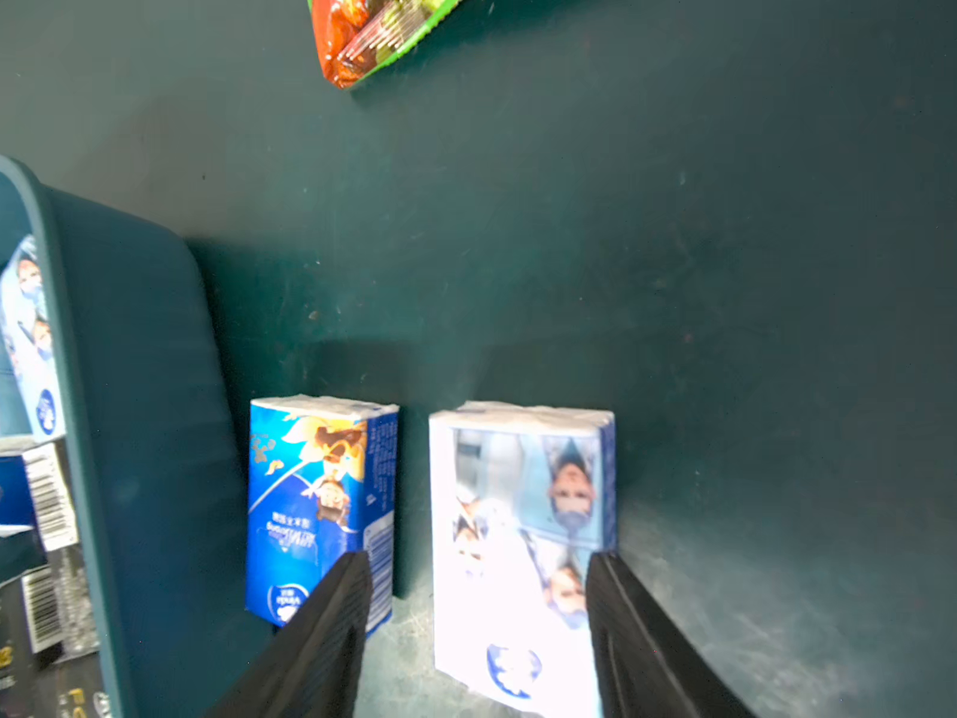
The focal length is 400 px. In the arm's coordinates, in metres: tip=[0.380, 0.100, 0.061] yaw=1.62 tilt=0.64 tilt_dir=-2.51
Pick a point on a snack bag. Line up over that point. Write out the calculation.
Snack bag: at (373, 37)
Going straight down, the gripper lands at: (487, 554)
Error right in the picture ~ -0.049 m
Error up in the picture ~ 0.164 m
Picture right, in the arm's axes = (cos(yaw), sin(yaw)) = (cos(1.62), sin(1.62)) = (-0.049, 0.999)
Picture up, in the arm's axes = (-sin(yaw), cos(yaw)) = (-0.999, -0.049)
Move = error right * picture right + error up * picture up = -0.049 * (-0.049, 0.999) + 0.164 * (-0.999, -0.049) = (-0.161, -0.057) m
New position = tip + move = (0.380, 0.100) + (-0.161, -0.057) = (0.219, 0.043) m
Length of the move = sqrt((-0.161)**2 + (-0.057)**2) = 0.171 m
Lined up before the move (within 0.02 m)? 0.171 >= 0.02, so no
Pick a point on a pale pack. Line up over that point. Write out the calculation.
Pale pack: at (523, 498)
Going straight down, the gripper lands at: (487, 554)
Error right in the picture ~ 0.011 m
Error up in the picture ~ 0.015 m
Picture right, in the arm's axes = (cos(yaw), sin(yaw)) = (cos(1.62), sin(1.62)) = (-0.049, 0.999)
Picture up, in the arm's axes = (-sin(yaw), cos(yaw)) = (-0.999, -0.049)
Move = error right * picture right + error up * picture up = 0.011 * (-0.049, 0.999) + 0.015 * (-0.999, -0.049) = (-0.016, 0.010) m
New position = tip + move = (0.380, 0.100) + (-0.016, 0.010) = (0.364, 0.110) m
Length of the move = sqrt((-0.016)**2 + 0.010**2) = 0.019 m
Lined up before the move (within 0.02 m)? 0.019 < 0.02, so yes
